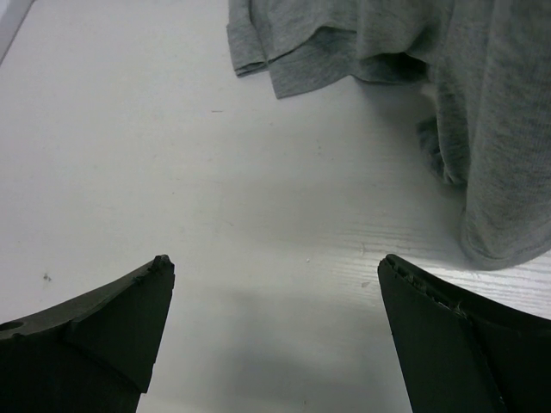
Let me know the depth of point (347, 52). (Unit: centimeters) That's 23.6 cm.
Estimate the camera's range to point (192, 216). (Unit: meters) The camera is 0.259 m from point (192, 216).
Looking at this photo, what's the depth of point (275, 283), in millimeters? The depth is 226 mm.
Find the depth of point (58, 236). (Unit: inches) 11.7 in.
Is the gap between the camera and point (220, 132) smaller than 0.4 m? yes
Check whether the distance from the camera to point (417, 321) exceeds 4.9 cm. yes
